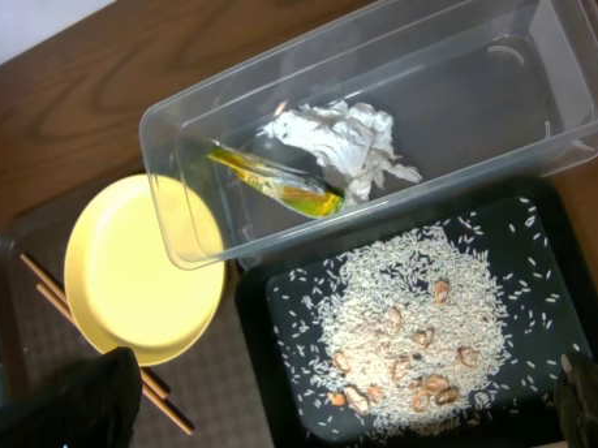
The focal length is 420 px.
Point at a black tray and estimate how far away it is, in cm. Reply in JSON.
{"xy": [519, 199], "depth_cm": 34.4}
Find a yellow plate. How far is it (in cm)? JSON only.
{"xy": [142, 301], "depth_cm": 42.8}
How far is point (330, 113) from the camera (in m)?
0.364
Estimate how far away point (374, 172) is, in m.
0.358
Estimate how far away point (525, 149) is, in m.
0.296
